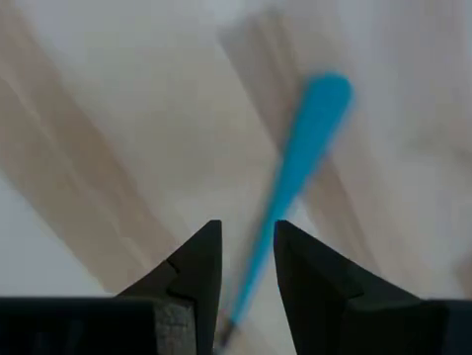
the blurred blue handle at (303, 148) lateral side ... right
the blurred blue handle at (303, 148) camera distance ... 5 inches
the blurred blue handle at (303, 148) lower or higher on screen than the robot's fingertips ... higher
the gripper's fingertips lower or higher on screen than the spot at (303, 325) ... higher
